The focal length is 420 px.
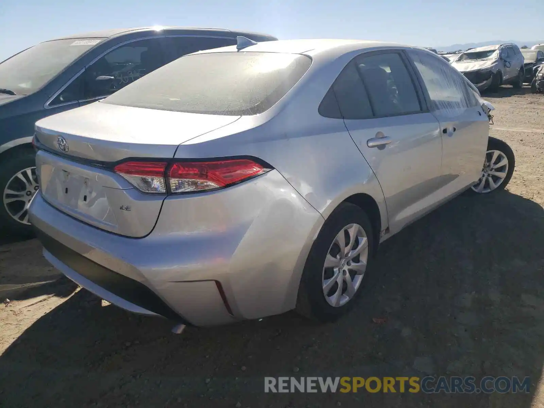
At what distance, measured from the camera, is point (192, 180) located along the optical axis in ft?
6.05

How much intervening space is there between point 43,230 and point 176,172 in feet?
3.58

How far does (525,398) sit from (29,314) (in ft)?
9.67

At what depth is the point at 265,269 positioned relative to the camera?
6.66 ft

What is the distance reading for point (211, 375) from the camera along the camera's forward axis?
2.27 metres

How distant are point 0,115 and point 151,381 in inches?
104

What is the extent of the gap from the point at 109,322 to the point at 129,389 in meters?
0.63

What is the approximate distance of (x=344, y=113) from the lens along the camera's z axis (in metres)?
2.51

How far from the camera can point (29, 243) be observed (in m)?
3.80

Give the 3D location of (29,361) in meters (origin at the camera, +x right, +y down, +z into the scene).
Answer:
(-1.36, 0.88, 2.36)

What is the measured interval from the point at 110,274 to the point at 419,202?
234cm

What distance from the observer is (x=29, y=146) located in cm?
372

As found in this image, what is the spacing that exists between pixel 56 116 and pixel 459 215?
3645mm

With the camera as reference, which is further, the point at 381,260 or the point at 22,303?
the point at 381,260

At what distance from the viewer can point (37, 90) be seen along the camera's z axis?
3768mm

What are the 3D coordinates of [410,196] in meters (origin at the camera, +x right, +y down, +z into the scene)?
(1.02, -0.06, 3.12)

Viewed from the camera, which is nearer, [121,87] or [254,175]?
[254,175]

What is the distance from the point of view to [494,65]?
15.3 metres

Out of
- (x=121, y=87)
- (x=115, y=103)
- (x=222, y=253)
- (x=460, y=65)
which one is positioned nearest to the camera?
(x=222, y=253)

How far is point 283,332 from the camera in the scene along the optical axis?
2.60 metres

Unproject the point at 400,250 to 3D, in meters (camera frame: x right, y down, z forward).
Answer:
(1.10, 0.39, 3.60)

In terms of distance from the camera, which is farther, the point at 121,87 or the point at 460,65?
the point at 460,65

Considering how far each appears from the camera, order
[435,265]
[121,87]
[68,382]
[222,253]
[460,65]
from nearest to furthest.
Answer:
[222,253], [68,382], [435,265], [121,87], [460,65]
